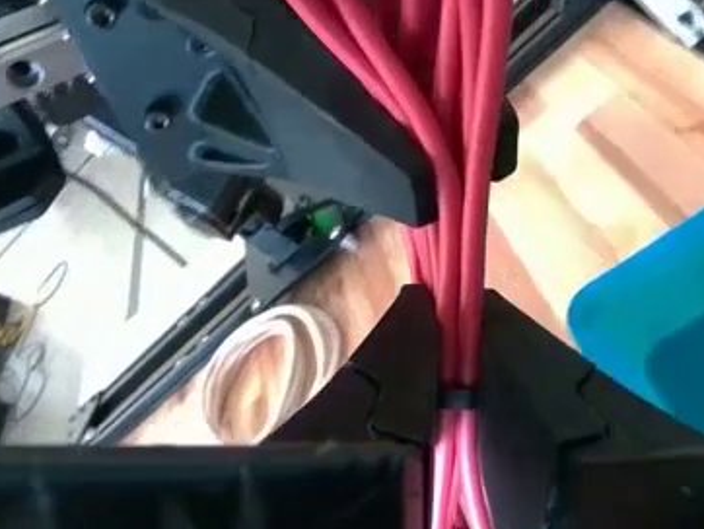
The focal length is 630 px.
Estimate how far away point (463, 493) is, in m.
0.096
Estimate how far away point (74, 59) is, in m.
0.127
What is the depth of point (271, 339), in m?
0.591
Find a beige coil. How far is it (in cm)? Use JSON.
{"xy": [267, 358], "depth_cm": 58.1}
